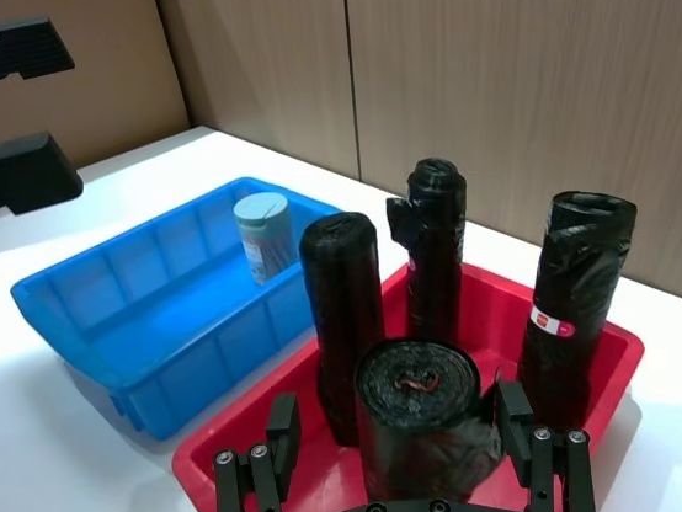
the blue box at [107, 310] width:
24.4 centimeters
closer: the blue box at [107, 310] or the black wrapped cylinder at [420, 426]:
the black wrapped cylinder
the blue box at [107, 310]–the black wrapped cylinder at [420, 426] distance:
38.4 centimeters
